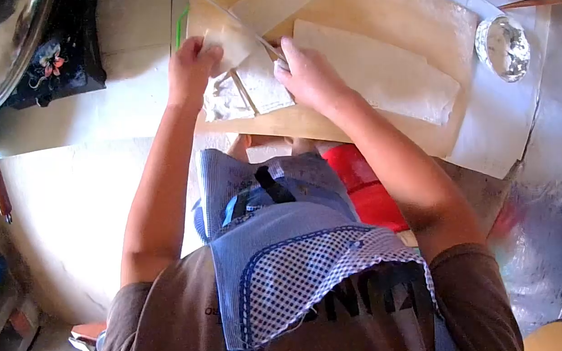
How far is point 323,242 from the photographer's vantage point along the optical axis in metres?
0.258

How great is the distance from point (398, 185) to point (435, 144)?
1.043ft

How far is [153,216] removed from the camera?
0.322 m

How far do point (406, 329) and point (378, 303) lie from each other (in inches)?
1.33

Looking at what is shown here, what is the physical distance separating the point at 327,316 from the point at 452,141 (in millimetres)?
543

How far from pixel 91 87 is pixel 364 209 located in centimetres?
71.5

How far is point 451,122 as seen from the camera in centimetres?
53.4

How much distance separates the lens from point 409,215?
33.0 cm

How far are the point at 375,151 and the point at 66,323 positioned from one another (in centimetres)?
248.3

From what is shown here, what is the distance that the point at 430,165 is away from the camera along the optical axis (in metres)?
0.314

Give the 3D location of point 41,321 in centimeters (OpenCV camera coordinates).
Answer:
(-204.9, 114.5, 147.5)

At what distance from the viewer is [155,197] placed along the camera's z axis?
0.328 m

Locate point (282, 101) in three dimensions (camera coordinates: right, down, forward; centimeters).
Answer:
(0.3, -13.5, 49.5)

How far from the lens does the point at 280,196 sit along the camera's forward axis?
50.7cm

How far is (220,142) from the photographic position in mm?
1339

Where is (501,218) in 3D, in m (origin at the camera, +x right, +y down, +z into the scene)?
(0.678, 0.100, 0.657)

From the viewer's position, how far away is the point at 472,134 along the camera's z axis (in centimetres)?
54.9
